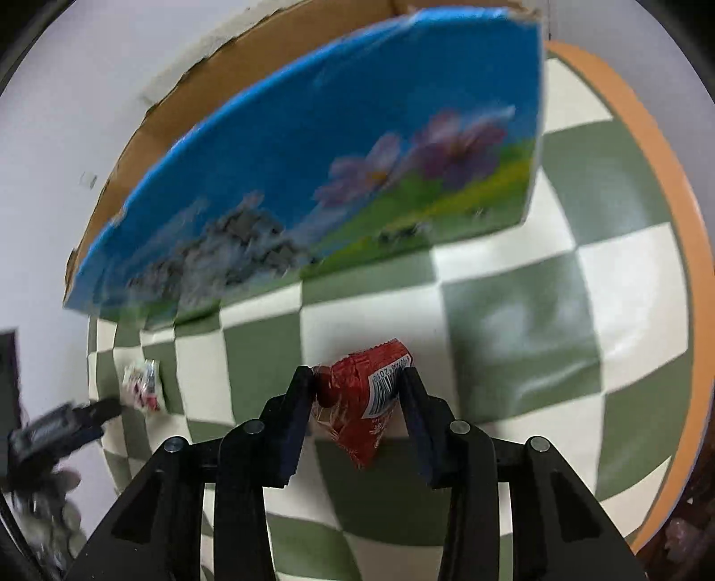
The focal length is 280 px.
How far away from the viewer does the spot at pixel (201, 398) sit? From the viewpoint of this photo, the spot at pixel (201, 398) is 20 cm away.
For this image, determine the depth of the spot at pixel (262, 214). Relative to the camera, the spot at pixel (262, 214) sits at a depth of 9 cm.
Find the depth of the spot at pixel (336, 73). Looking through the camera, the spot at pixel (336, 73) is about 5 cm away.
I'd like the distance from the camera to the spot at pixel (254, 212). The estimated depth of the spot at pixel (254, 212) from the camera is 9 cm.
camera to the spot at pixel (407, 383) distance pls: Looking through the camera, the spot at pixel (407, 383) is about 10 cm away.
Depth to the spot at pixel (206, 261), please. The range from the camera to the spot at pixel (206, 261) is 12 cm.
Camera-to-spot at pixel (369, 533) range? The camera is separated from the spot at pixel (369, 533) by 13 cm.
